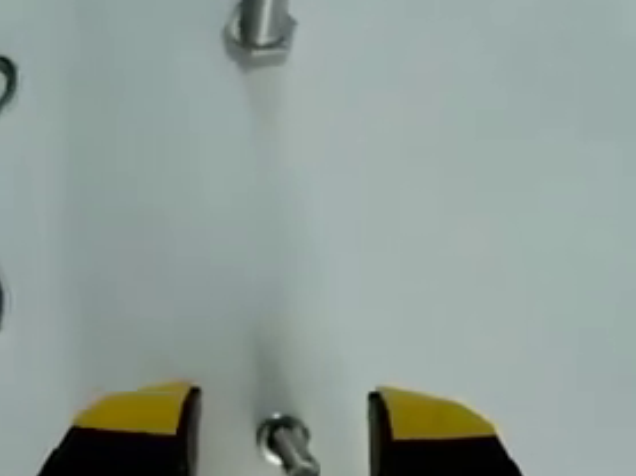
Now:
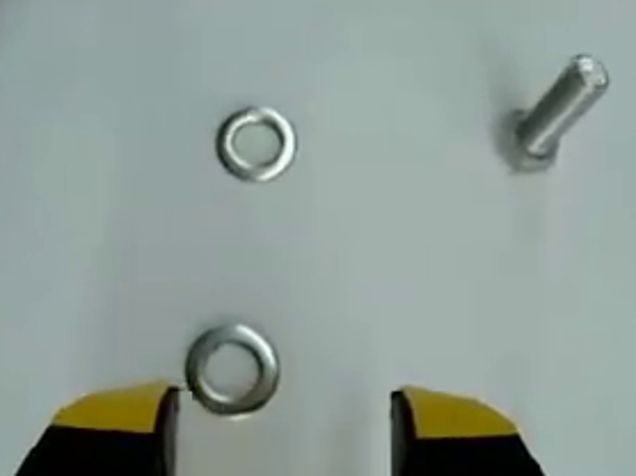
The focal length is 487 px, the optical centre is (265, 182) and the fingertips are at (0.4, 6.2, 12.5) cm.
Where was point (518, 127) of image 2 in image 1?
[240, 20]
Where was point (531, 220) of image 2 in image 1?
[265, 116]
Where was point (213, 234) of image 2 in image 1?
out of view
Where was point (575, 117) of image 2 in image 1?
out of view
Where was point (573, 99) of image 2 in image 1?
out of view
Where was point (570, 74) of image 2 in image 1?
out of view
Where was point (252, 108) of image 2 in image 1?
out of view
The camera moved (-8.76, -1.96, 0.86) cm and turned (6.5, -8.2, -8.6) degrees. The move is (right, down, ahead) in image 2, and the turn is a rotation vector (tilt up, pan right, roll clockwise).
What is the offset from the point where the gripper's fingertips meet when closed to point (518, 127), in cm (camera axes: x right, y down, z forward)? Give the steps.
Match in image 1: (240, 20)
Lens distortion: too large to triangulate
Depth by eye ≈ 20.0 cm
Right of the camera ≈ 11.5 cm
Down from the camera ≈ -2.5 cm
Offset = (right, down, depth) - fingertips = (11.5, -2.5, 20.0) - (0.4, 6.2, 12.5) = (11.1, -8.7, 7.5) cm
Between the fingers? no
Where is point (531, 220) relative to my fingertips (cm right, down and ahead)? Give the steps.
Match in image 1: (265, 116)
Lens distortion: too large to triangulate
Depth by eye ≈ 19.7 cm
Right of the camera ≈ 12.1 cm
Down from the camera ≈ 1.7 cm
Offset = (right, down, depth) - fingertips = (12.1, 1.7, 19.7) - (0.4, 6.2, 12.5) = (11.7, -4.5, 7.2) cm
Between the fingers? no
